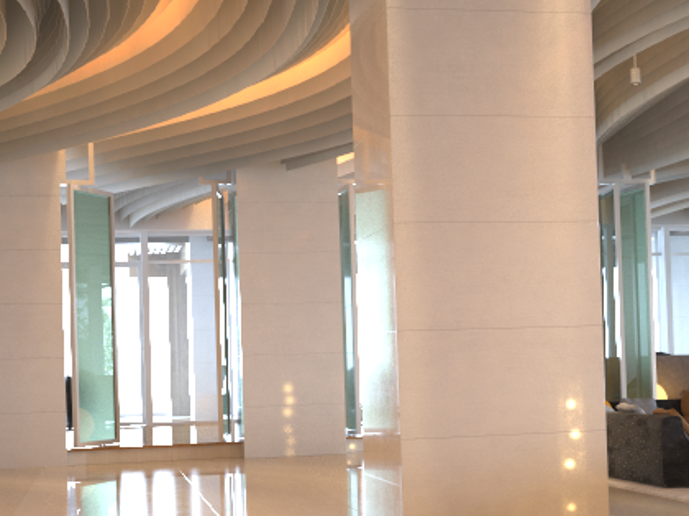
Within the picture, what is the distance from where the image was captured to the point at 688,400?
15711 millimetres

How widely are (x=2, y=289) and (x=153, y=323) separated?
7.66 meters

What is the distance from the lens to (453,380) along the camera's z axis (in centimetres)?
839

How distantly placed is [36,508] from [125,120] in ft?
14.5

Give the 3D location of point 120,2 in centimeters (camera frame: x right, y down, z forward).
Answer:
(-171, -196, 1150)

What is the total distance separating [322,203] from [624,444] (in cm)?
698

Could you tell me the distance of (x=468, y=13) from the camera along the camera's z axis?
858cm

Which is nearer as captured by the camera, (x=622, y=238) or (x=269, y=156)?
(x=269, y=156)

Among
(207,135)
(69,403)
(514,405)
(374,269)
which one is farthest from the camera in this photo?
(69,403)

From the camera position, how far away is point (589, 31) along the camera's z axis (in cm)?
870

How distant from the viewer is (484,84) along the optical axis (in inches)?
337

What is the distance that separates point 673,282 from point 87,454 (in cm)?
1315

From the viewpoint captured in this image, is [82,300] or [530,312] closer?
[530,312]

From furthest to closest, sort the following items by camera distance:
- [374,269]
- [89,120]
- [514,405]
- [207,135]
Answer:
[207,135] > [89,120] > [374,269] > [514,405]

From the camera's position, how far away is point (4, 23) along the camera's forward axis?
11.2 meters

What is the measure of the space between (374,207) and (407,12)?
1.21 m

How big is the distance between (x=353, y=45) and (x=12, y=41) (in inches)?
148

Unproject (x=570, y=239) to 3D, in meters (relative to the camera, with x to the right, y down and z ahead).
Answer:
(1.34, -0.11, 8.58)

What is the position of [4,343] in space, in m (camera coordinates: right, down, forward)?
(-4.02, 1.03, 17.64)

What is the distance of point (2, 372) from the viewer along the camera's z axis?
1761 centimetres

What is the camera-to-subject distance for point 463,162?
8509mm

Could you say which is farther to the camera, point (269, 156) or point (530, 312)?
point (269, 156)

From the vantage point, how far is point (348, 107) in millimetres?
15046
